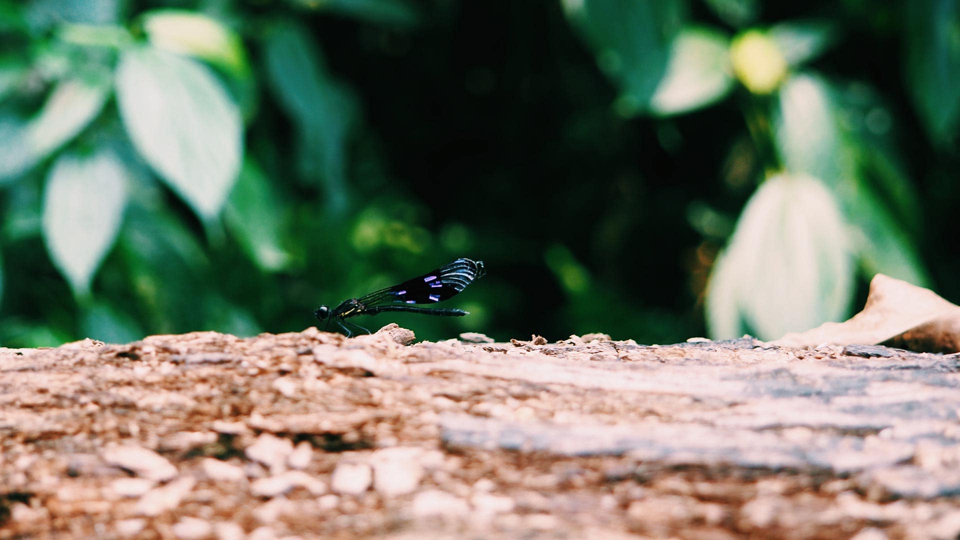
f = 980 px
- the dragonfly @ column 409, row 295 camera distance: 19.3 cm
